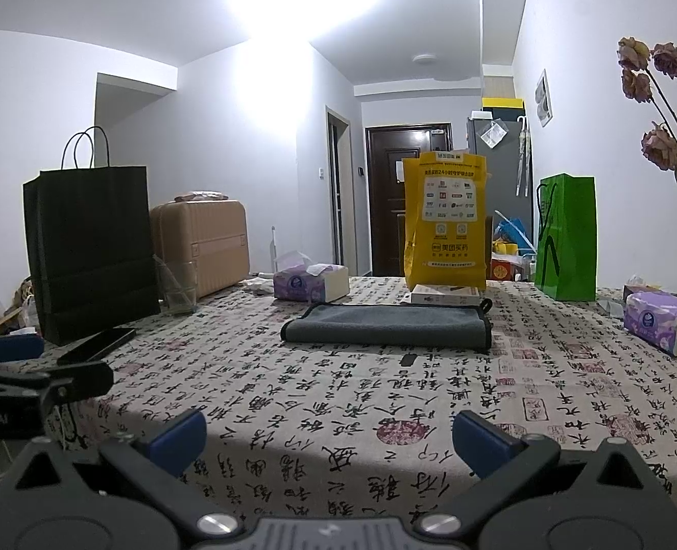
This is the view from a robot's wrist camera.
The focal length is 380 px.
Q1. What's the depth to pixel (175, 247)?
a: 3.9ft b: 5.9ft c: 1.7ft d: 2.6ft
A1. d

Q2. distance camera pixel (228, 113)
a: 22.8ft b: 10.9ft
A2. b

Q3. Identify whichever of pixel (403, 72) and pixel (156, 200) lies farther from the camera.
a: pixel (156, 200) b: pixel (403, 72)
A3. b

Q4. Along the viewing direction, how far away is pixel (439, 93)?
a: 26.0ft b: 15.0ft
A4. b

Q5. Please report the distance between the lens and pixel (44, 358).
a: 1.1ft b: 0.6ft c: 1.6ft d: 0.8ft
A5. c

Q6. What depth would a depth sensor at the camera report for pixel (309, 246)?
a: 11.6ft b: 24.4ft c: 5.5ft
A6. a

Q7. Estimate how far pixel (228, 113) lies from pixel (44, 358) in the physical scene.
a: 22.3ft b: 2.6ft c: 5.4ft d: 10.9ft
A7. d

